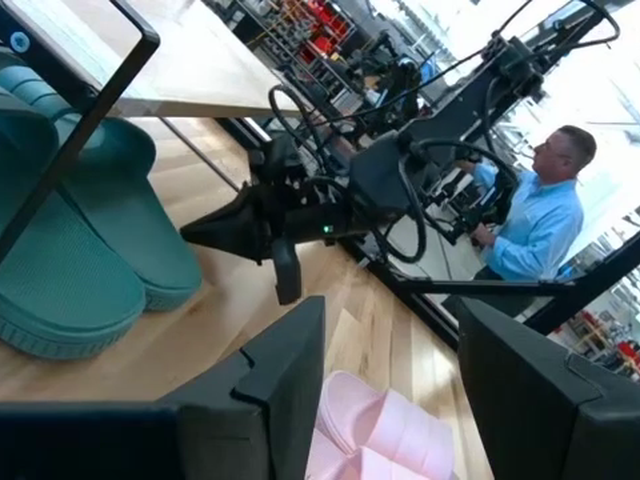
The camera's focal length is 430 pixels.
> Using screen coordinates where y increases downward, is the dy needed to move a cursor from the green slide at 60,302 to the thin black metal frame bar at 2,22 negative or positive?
negative
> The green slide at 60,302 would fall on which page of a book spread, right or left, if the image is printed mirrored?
right
